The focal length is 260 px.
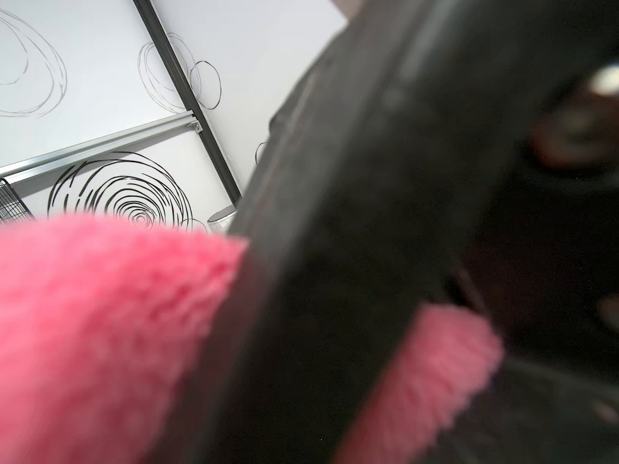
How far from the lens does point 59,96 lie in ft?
1.697

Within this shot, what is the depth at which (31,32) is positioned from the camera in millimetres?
490

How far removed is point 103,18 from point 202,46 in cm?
23.3

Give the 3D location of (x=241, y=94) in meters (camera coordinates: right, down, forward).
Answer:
(-0.192, -0.359, 0.714)

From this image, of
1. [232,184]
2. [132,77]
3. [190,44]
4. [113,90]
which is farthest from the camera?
[232,184]

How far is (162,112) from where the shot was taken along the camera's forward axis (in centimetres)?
71.2

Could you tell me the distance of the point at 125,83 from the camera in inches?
24.98

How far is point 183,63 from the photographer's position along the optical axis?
0.738 m

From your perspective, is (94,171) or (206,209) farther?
(206,209)

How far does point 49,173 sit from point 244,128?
0.468 metres

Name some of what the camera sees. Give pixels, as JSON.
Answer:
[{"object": "fluffy pink cloth", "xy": [61, 321]}, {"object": "black bar", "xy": [322, 281]}]

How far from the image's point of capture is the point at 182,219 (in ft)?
2.407

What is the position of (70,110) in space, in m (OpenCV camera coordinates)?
(-0.523, -0.250, 0.531)

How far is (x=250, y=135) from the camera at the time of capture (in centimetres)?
76.7

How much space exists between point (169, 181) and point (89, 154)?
0.649ft

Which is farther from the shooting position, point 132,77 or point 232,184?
point 232,184

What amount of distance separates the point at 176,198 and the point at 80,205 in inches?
8.88

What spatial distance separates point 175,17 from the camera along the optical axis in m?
0.680
